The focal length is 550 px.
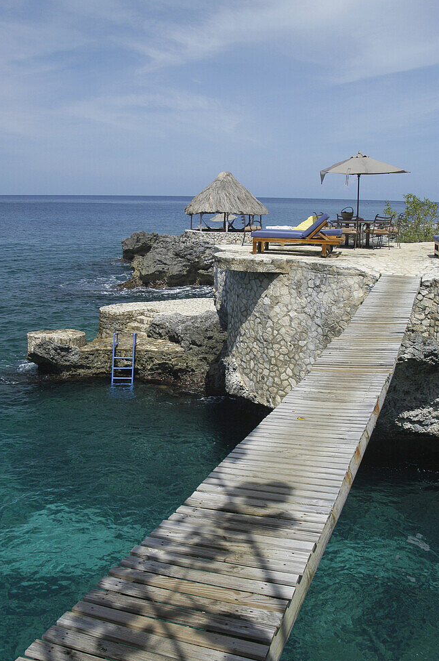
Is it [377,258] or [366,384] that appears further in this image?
[377,258]

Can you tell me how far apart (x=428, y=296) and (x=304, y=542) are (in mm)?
6035

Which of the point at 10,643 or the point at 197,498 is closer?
the point at 197,498

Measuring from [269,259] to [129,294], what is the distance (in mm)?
17916

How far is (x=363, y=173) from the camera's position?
12.8 meters

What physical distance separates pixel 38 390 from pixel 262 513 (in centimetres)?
1103

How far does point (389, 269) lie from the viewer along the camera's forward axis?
1008 centimetres

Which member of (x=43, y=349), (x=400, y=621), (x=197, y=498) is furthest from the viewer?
(x=43, y=349)

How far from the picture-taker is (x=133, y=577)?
11.8ft

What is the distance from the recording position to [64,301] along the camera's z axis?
84.3 feet

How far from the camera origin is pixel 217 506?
4.31 m

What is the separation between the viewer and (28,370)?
51.0 feet

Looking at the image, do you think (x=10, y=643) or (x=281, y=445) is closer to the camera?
(x=281, y=445)

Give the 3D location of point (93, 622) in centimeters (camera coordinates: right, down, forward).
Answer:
(-75, 173, 321)

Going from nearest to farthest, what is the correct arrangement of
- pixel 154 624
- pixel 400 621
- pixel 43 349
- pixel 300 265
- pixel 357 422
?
pixel 154 624, pixel 357 422, pixel 400 621, pixel 300 265, pixel 43 349

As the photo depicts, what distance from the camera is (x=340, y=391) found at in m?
6.30

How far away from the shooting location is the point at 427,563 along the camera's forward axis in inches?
300

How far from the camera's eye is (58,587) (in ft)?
23.5

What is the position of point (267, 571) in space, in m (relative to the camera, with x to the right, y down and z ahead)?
(0.31, 1.55, 3.51)

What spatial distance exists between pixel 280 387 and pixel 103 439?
3.88 meters

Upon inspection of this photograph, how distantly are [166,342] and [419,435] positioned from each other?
7.91 metres

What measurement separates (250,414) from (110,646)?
31.3 ft

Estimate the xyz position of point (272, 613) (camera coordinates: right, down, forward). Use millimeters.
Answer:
(309, 1648, 3159)
